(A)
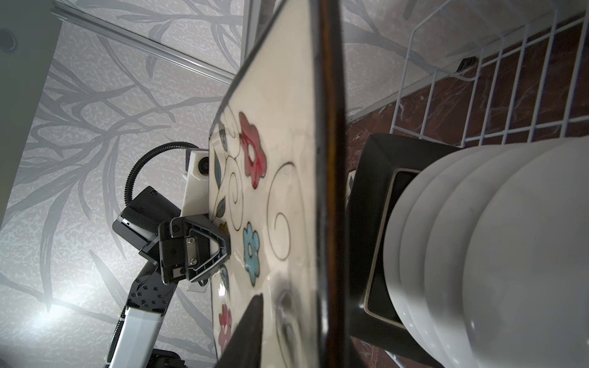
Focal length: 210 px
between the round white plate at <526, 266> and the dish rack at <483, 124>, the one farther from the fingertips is the dish rack.
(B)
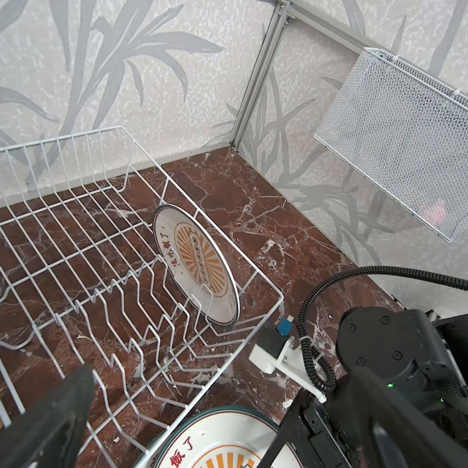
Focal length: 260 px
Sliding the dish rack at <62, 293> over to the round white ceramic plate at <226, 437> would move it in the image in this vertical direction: down.
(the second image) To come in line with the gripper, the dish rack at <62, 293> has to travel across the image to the right.
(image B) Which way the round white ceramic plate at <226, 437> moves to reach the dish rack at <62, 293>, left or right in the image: left.
